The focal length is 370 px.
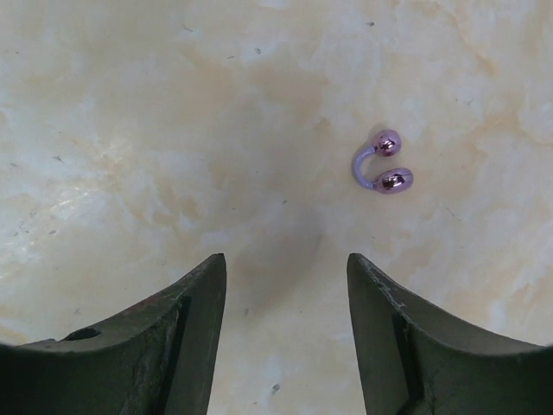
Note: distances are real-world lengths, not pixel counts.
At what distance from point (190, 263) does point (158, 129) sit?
0.192 feet

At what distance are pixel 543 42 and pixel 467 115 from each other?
2.42 inches

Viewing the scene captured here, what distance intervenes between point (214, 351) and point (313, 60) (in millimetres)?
126

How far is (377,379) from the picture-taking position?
96 millimetres

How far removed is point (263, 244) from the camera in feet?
0.568

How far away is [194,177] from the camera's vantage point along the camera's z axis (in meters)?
0.162

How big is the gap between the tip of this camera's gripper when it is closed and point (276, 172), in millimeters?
43

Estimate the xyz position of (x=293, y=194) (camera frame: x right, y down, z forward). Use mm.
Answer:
(8, -6, 173)

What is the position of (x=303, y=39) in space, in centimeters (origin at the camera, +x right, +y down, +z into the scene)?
(1.2, -7.4, 16.4)

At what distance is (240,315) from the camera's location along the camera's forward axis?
0.175 meters

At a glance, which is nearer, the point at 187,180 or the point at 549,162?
the point at 187,180

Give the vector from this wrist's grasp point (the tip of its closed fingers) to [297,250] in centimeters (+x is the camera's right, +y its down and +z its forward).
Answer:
(0.6, -0.1, 2.9)

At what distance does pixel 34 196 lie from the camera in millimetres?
149

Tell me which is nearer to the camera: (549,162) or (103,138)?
(103,138)

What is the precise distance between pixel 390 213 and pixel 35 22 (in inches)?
6.64

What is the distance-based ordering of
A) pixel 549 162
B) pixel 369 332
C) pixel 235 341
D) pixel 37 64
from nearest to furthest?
1. pixel 369 332
2. pixel 37 64
3. pixel 235 341
4. pixel 549 162

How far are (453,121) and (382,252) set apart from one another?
0.252ft

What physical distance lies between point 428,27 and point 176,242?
156 millimetres

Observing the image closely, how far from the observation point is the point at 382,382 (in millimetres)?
91

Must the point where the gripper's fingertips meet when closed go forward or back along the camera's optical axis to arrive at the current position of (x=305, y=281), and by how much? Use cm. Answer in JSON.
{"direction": "forward", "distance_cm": 3.2}

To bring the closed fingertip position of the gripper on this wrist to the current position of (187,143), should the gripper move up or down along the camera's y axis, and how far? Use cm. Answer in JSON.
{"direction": "up", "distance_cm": 4.9}

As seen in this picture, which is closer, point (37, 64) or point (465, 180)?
point (37, 64)

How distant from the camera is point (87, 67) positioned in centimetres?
14.7

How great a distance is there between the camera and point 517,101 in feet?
0.638

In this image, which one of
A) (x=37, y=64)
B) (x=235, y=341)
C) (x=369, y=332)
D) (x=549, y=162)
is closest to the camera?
(x=369, y=332)

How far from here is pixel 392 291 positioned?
0.101 m

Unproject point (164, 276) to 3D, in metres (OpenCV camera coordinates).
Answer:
(-0.049, 0.030, 0.165)
